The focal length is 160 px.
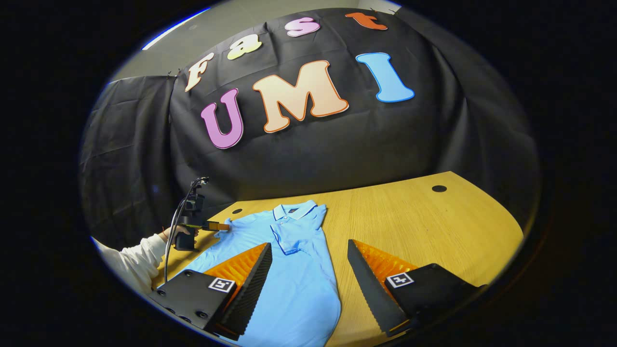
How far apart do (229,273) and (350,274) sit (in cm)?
22.1

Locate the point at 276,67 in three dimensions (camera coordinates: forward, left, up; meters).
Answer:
(0.507, 0.143, 0.557)

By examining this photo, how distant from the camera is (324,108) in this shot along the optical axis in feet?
1.743

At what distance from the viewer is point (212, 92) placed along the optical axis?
57.4 centimetres

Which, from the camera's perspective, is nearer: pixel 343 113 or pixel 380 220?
pixel 380 220

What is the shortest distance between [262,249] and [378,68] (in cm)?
70.6

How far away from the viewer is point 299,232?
38.3 cm

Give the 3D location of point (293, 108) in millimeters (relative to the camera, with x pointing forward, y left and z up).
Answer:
(554, 63, 312)

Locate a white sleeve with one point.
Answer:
(134, 255)

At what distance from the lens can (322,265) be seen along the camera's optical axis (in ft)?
0.831

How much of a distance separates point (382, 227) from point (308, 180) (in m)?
0.393

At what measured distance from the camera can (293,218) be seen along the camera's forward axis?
478 millimetres

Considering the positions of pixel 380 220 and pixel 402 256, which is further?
pixel 380 220

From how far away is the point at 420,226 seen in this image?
26.8cm

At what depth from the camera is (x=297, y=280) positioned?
0.228 m

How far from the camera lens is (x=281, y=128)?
588mm

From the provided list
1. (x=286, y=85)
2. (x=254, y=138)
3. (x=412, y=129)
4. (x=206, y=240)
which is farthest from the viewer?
(x=254, y=138)

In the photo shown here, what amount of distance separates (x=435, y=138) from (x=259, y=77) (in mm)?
810
